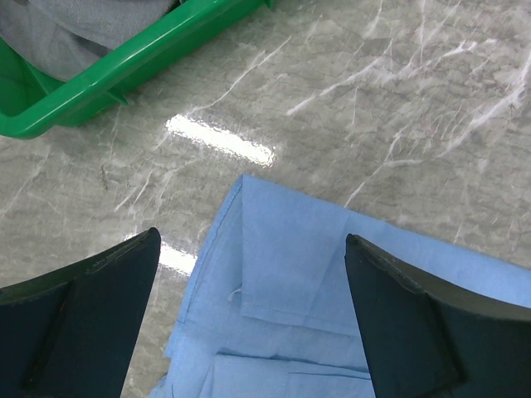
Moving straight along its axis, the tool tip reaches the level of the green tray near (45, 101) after 2.9 in.
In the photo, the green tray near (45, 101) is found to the left of the gripper.
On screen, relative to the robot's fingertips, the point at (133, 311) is lower.
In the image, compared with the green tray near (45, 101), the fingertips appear lower.
